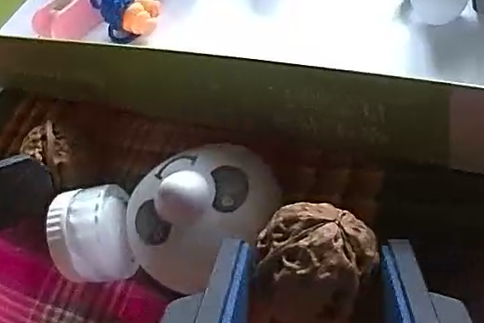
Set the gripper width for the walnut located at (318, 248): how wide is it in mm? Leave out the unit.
25
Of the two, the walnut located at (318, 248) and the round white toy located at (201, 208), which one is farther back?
round white toy
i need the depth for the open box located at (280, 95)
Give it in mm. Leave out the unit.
147
